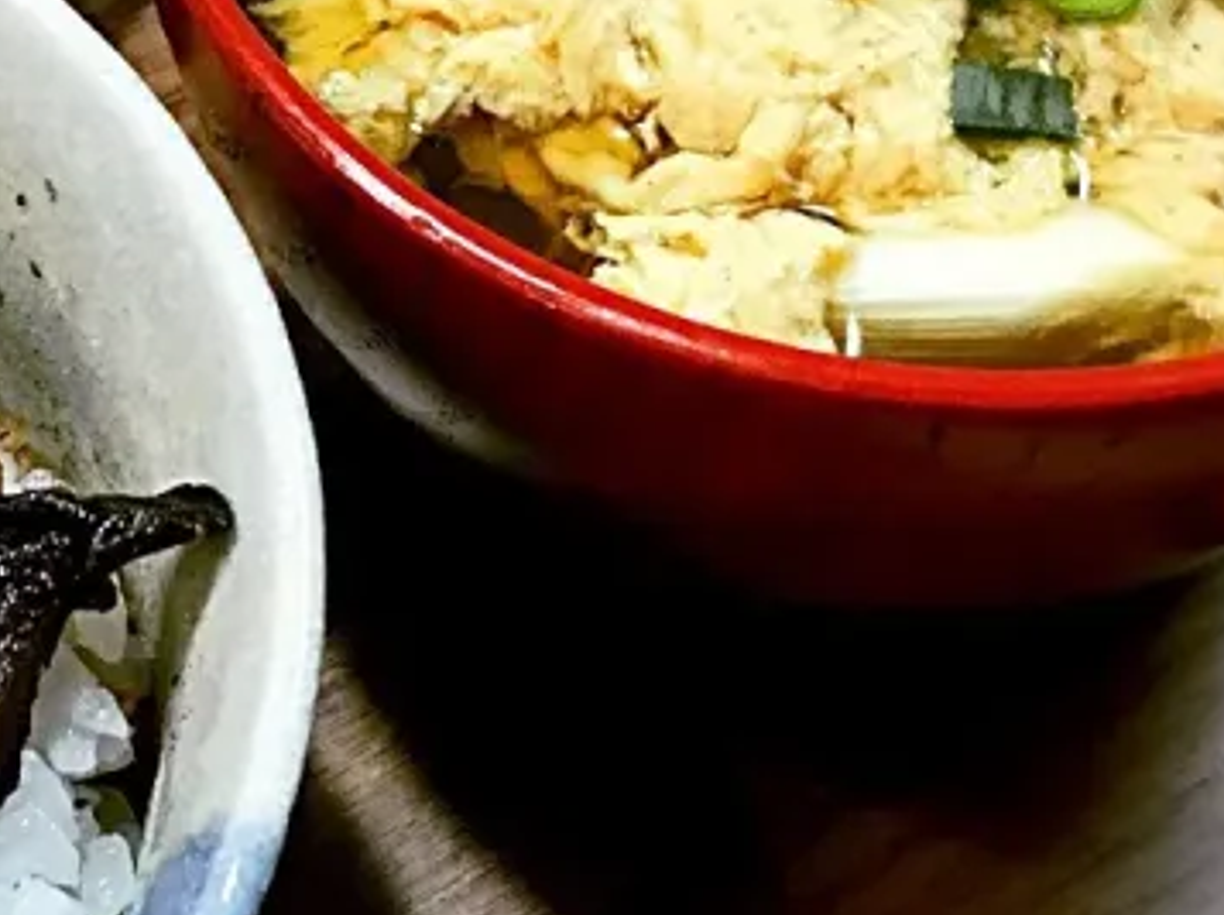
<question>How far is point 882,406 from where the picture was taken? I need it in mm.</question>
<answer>About 296 mm.</answer>
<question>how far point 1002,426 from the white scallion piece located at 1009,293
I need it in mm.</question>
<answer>About 23 mm.</answer>
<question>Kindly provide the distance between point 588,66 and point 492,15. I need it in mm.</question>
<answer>About 9 mm.</answer>
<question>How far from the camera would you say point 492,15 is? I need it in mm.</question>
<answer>About 335 mm.</answer>
